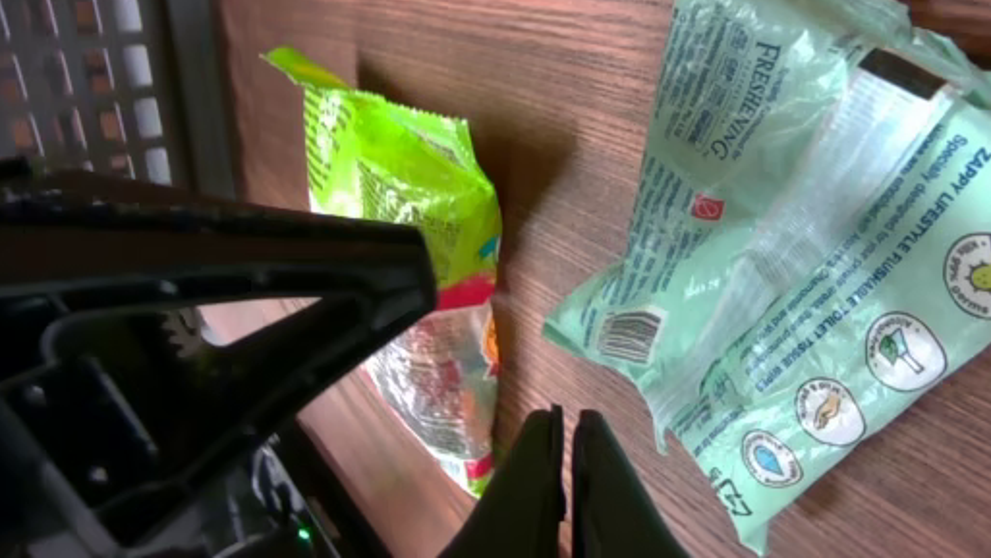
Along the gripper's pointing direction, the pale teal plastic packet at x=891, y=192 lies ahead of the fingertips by 0.012 m.
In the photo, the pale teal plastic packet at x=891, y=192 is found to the right of the gripper.
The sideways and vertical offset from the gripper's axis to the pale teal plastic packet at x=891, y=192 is 0.047 m to the right and 0.036 m up.
